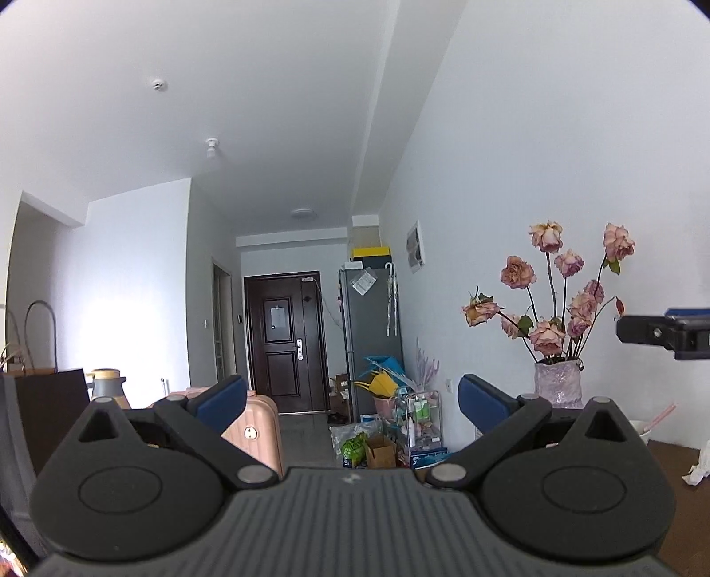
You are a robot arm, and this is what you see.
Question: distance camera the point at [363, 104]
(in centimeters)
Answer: About 209 centimeters.

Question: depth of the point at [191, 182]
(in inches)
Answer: About 112 inches.

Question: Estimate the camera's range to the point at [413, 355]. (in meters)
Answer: About 2.89 meters.

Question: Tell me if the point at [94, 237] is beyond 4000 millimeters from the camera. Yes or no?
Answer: No.

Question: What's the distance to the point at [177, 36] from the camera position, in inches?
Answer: About 47 inches.

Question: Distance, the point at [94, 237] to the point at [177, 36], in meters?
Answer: About 2.38 meters.

